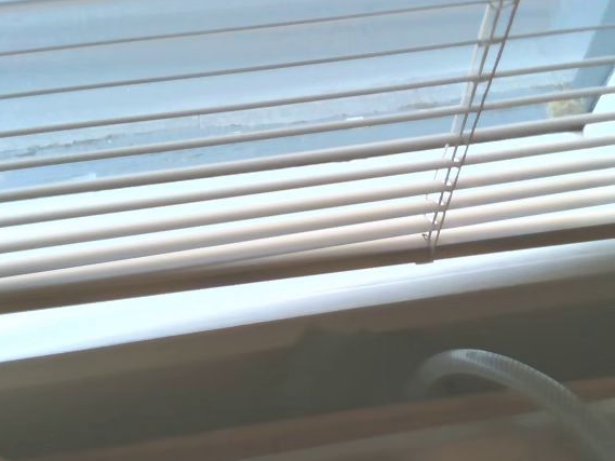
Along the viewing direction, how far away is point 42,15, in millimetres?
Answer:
268 mm
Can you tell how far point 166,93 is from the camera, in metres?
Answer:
0.315 m
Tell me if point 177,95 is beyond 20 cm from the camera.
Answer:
Yep
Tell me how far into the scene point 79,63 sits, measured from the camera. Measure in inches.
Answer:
11.5 in
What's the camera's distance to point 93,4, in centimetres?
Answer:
26.8 cm
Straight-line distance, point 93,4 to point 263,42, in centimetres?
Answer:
7.4 cm
